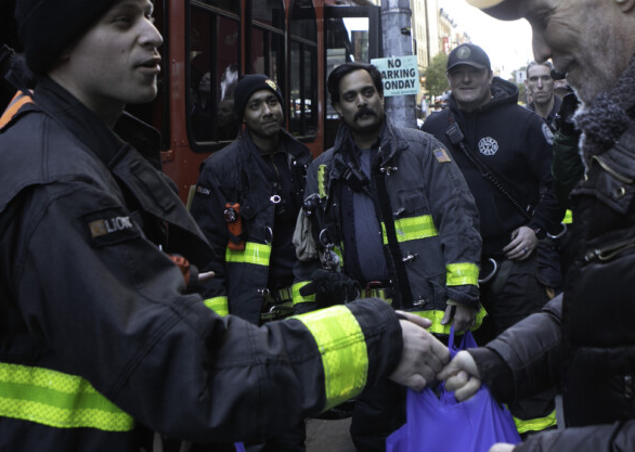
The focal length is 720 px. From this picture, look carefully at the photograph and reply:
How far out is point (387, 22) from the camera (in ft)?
26.2

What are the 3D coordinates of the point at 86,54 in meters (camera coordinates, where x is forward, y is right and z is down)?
(1.83, -0.58, -0.43)

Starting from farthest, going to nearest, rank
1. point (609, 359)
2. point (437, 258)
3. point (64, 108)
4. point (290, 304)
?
1. point (290, 304)
2. point (437, 258)
3. point (64, 108)
4. point (609, 359)

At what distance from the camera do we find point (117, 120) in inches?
79.7

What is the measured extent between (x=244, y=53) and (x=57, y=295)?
4810 millimetres

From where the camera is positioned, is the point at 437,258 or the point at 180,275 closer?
the point at 180,275

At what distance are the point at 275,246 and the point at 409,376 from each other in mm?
2605

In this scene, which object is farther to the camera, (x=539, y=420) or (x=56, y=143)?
(x=539, y=420)

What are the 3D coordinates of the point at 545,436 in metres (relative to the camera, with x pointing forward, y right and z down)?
(1.34, 0.43, 0.39)

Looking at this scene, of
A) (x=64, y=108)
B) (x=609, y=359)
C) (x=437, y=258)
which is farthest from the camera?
(x=437, y=258)

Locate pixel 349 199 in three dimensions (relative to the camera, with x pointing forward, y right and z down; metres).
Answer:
(3.93, 0.17, -0.14)

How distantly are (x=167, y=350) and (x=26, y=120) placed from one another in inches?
25.9

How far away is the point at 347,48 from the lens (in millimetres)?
8689

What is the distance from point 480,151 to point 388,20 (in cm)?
385

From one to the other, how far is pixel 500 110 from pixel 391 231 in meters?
1.42

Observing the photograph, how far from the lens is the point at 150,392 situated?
4.72ft

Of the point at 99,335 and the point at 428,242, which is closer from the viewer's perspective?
the point at 99,335

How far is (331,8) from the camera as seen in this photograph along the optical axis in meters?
7.99

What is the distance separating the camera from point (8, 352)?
1554 millimetres

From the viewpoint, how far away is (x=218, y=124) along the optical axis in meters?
5.59

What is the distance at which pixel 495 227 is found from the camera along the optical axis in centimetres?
447

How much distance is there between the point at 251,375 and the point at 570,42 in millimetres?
1036

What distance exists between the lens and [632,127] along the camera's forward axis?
1427mm
